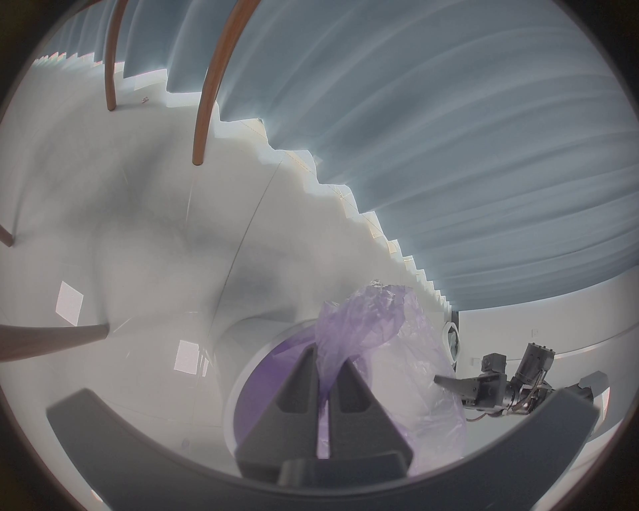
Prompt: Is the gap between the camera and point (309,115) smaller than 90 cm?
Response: Yes

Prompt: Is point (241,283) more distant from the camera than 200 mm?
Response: Yes

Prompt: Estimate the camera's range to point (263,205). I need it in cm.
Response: Approx. 45.3 cm

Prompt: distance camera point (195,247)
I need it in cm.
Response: Approx. 32.4 cm

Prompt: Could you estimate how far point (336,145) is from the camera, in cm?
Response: Approx. 48.1 cm

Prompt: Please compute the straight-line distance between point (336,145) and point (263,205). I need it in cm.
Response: Approx. 29.3 cm

